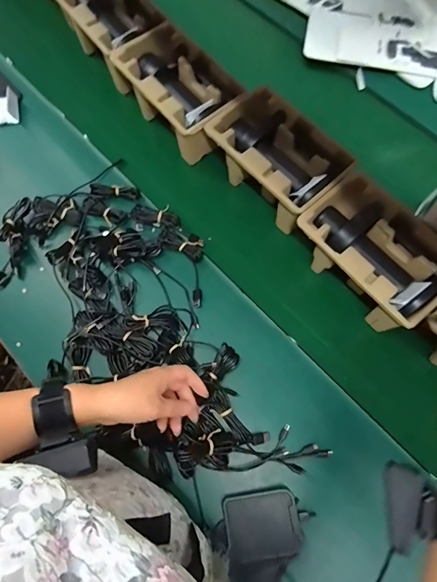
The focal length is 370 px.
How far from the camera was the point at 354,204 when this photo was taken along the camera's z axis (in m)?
0.593

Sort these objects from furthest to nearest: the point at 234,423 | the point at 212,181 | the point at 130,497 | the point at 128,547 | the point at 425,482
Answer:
the point at 212,181
the point at 234,423
the point at 130,497
the point at 425,482
the point at 128,547

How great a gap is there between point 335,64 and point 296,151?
316mm

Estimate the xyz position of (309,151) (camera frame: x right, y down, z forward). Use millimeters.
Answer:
(153, -233, 617)

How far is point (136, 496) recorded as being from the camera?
0.373 meters

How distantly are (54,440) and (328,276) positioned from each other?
496 millimetres

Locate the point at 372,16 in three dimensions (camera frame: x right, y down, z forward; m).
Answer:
(0.347, -0.616, 0.829)

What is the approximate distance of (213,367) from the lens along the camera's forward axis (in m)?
0.566

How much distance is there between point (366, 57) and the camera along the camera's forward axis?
2.575 feet

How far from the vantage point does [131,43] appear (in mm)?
689

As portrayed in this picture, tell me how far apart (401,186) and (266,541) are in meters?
0.705

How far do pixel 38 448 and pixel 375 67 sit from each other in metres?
0.908

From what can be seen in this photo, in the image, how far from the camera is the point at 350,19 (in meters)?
0.824

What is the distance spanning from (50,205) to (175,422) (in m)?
0.448

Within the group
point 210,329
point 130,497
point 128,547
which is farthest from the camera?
point 210,329

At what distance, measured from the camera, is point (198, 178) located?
2.489 feet

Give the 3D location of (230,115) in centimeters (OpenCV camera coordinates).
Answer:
(2.0, -29.8, 62.5)

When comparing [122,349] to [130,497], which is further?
[122,349]

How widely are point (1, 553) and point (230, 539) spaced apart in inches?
15.50

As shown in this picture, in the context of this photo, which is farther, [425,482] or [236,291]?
[236,291]

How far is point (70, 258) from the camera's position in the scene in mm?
619

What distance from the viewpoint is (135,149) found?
0.803 metres

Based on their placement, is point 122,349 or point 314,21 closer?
point 122,349
